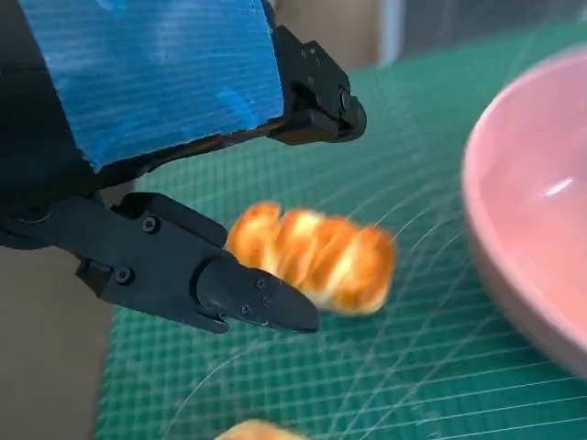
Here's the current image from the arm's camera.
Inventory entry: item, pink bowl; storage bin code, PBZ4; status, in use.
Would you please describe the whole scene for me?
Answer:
A black robotic gripper with tape on it reaches over a green mat marked with lines. A golden-brown, bread-like item lies on the mat near the fingers, with part of a pink bowl on the right. Another light brown item is partly visible at the bottom edge.
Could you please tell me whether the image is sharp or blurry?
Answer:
The image is rather soft and blurry, especially in the background.
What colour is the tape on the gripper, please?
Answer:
Bright blue
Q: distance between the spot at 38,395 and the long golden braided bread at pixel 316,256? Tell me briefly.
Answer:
Close to 0.227 m.
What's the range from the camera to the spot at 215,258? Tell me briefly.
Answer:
Roughly 0.096 m from the viewpoint.
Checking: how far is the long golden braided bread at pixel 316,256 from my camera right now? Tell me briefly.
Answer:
That's 0.229 m.
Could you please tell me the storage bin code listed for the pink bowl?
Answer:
PBZ4
